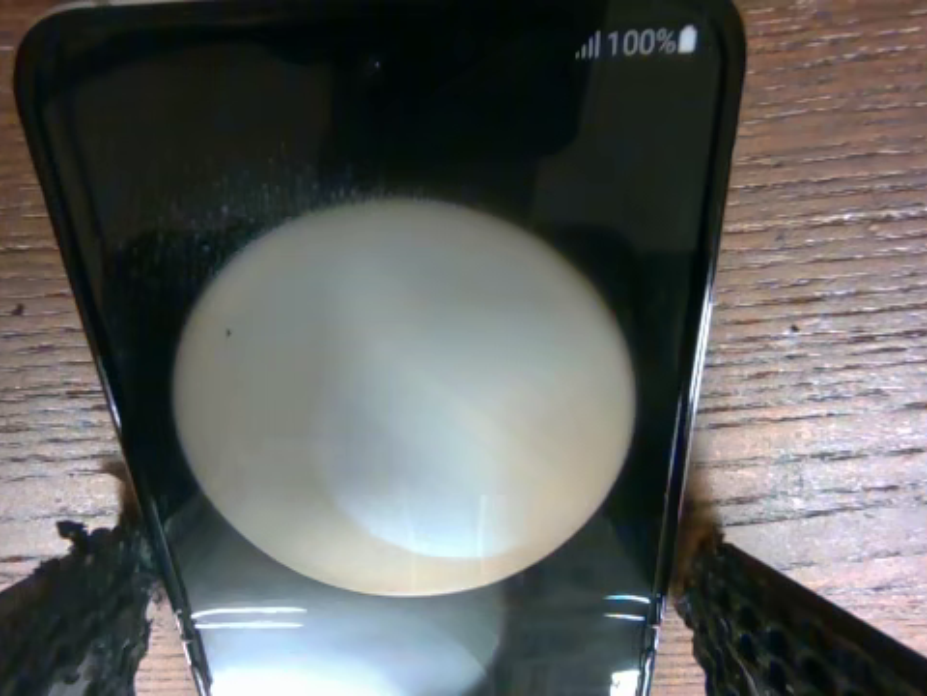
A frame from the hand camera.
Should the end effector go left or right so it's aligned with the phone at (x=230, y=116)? Left
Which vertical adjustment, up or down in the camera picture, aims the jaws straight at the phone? Up
